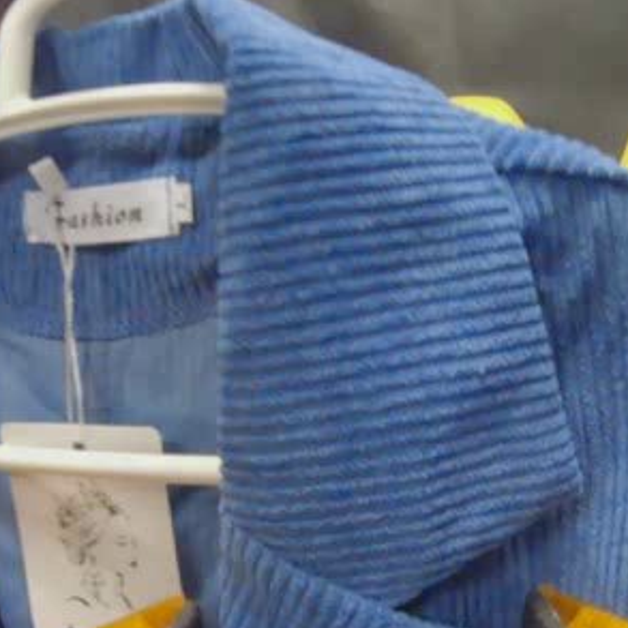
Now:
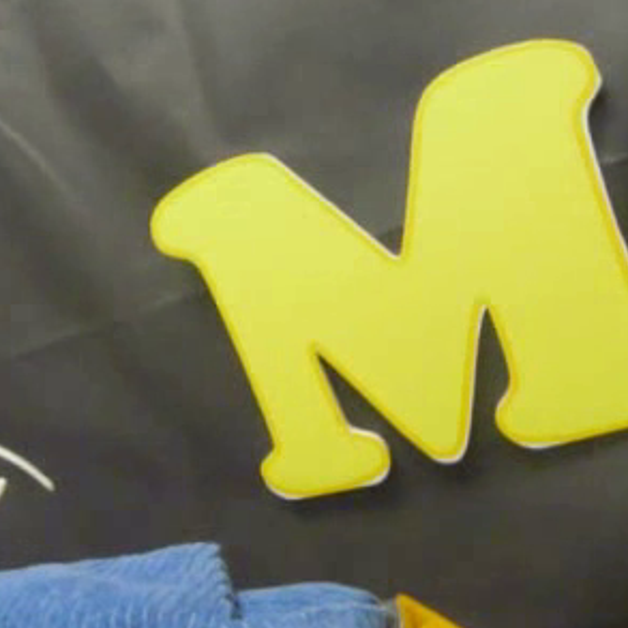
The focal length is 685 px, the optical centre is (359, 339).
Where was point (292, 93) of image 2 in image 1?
[535, 60]
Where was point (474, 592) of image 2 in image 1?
hidden
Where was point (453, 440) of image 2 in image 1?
hidden
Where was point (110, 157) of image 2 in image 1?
hidden
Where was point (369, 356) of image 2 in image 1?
hidden
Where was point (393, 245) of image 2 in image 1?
hidden
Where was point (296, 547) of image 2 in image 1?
hidden
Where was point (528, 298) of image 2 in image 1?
out of view
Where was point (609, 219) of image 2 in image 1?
out of view
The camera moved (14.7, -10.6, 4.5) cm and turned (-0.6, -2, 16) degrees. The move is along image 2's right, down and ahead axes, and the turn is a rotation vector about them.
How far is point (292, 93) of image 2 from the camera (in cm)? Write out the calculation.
Same point in image 1: (535, 60)
Lens distortion: too large to triangulate
Depth ≈ 50.2 cm
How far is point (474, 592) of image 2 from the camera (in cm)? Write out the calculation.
Same point in image 1: hidden, so can't triangulate
Depth ≈ 52.2 cm
